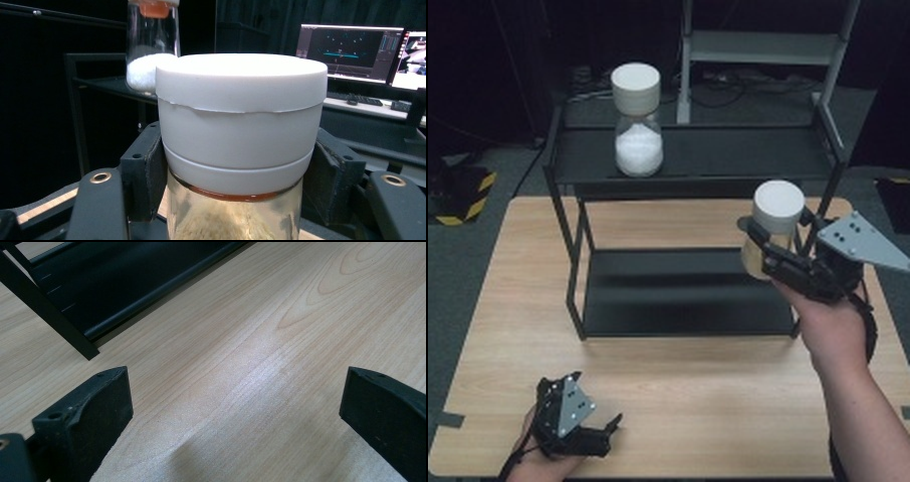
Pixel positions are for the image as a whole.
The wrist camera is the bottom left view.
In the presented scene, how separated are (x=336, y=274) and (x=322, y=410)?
0.14 metres

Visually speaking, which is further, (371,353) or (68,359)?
(68,359)

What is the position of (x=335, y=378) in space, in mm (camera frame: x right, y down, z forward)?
(77, 10, 138)

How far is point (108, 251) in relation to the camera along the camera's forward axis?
28.1cm

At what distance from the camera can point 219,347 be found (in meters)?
0.17

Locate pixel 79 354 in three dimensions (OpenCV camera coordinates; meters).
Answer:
(-0.116, -0.007, 0.189)

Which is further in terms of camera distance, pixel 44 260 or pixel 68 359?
pixel 44 260

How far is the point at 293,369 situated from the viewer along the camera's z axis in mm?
147

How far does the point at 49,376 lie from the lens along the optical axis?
17.9 centimetres

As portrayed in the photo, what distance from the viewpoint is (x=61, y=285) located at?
0.804 ft

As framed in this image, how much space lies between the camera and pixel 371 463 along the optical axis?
0.11m

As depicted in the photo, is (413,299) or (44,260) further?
(44,260)

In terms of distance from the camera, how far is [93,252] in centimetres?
28.8

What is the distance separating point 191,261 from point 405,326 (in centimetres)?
19.6

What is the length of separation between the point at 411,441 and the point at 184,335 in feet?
0.50

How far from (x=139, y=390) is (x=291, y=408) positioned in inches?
4.07

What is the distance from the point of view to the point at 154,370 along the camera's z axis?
166 millimetres
